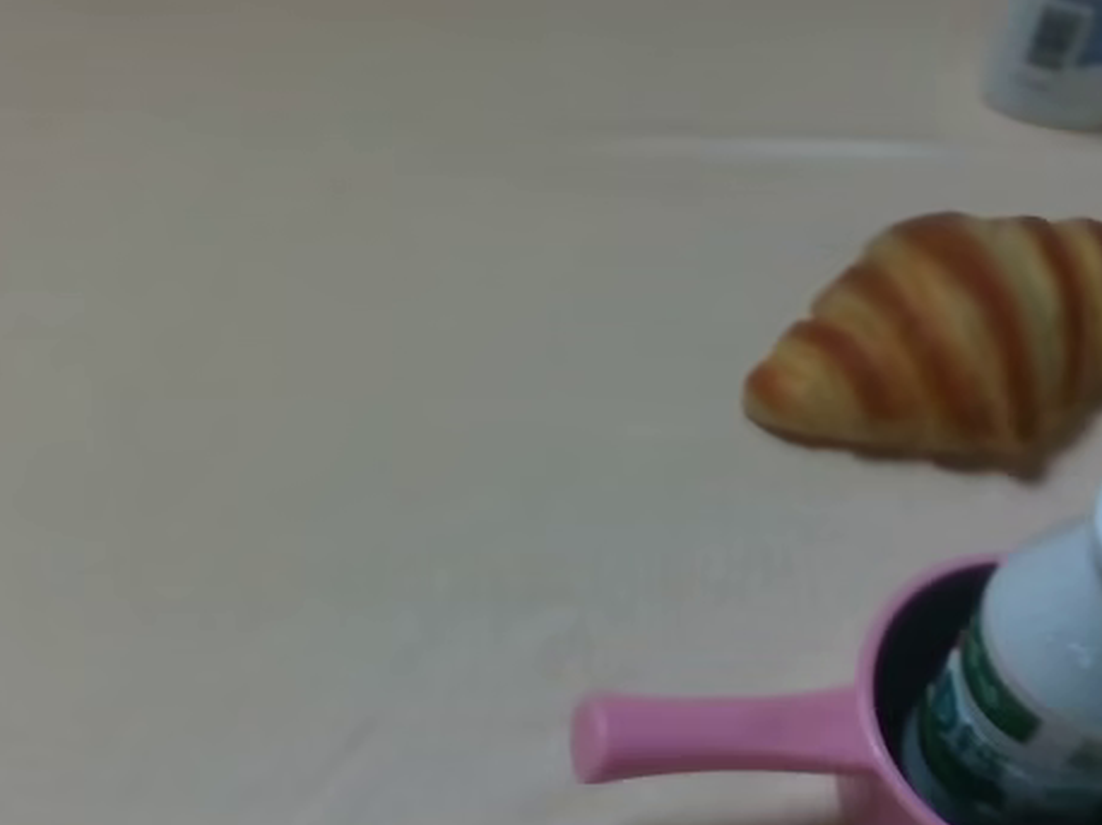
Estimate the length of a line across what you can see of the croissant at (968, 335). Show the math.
Physical size ≈ 7.2 cm
Edges: (962, 461), (975, 216)
Size in the image = √((975 - 962)² + (461 - 216)²) = 245 px
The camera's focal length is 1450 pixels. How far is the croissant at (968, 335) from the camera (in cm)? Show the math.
Depth = focal length · physical size / size in the image = 1450 · 7.2 / 245 = 42.6 cm
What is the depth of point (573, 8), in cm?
53.5
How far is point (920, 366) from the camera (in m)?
0.417
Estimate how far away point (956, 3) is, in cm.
54.2
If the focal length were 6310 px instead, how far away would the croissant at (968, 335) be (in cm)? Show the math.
Depth = focal length · physical size / size in the image = 6310 · 7.2 / 245 = 185.4 cm
